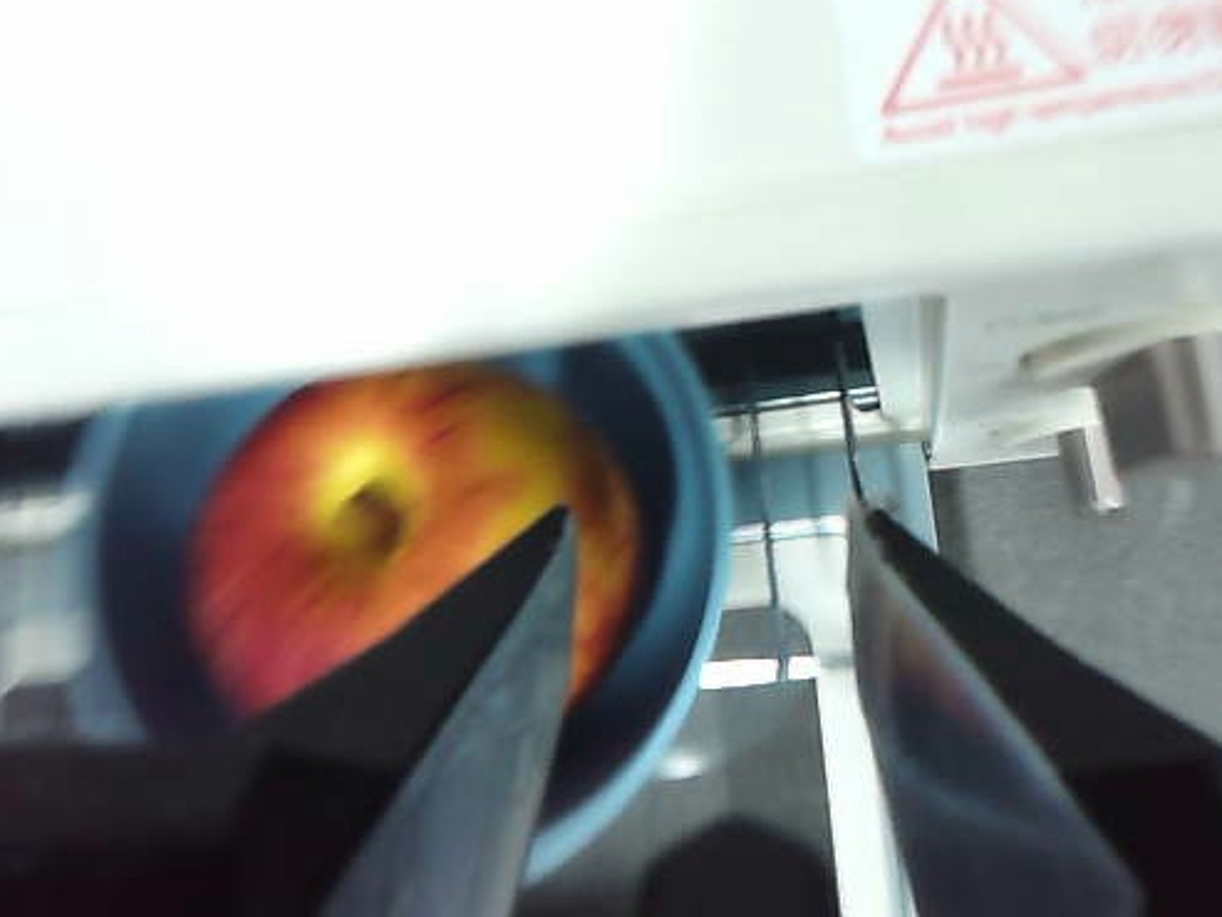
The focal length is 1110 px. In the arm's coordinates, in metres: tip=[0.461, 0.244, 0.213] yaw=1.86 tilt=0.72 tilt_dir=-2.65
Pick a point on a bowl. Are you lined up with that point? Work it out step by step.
Bowl: pixel (680, 499)
Where the gripper would land, going straight down: (823, 621)
Gap right in the image ≈ -0.019 m
Gap up in the image ≈ 0.017 m
Image right, in the arm's axes = (cos(yaw), sin(yaw)) = (cos(1.86), sin(1.86)) = (-0.285, 0.958)
Image up, in the arm's axes = (-sin(yaw), cos(yaw)) = (-0.958, -0.285)
Move = gap right × image right + gap up × image up = -0.019 × (-0.285, 0.958) + 0.017 × (-0.958, -0.285) = (-0.011, -0.023) m
Goal = tip + move = (0.461, 0.244) + (-0.011, -0.023) = (0.450, 0.221) m
Distance to move = √((-0.011)² + (-0.023)²) = 0.025 m
Lined up (within 0.02 m)? 0.025 ≥ 0.02, so no
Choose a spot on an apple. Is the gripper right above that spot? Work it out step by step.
Apple: pixel (382, 521)
Where the gripper would land, going straight down: (823, 621)
Gap right in the image ≈ -0.063 m
Gap up in the image ≈ 0.009 m
Image right, in the arm's axes = (cos(yaw), sin(yaw)) = (cos(1.86), sin(1.86)) = (-0.285, 0.958)
Image up, in the arm's axes = (-sin(yaw), cos(yaw)) = (-0.958, -0.285)
Move = gap right × image right + gap up × image up = -0.063 × (-0.285, 0.958) + 0.009 × (-0.958, -0.285) = (0.009, -0.063) m
Goal = tip + move = (0.461, 0.244) + (0.009, -0.063) = (0.470, 0.181) m
Distance to move = √(0.009² + (-0.063)²) = 0.064 m
Lined up (within 0.02 m)? 0.064 ≥ 0.02, so no
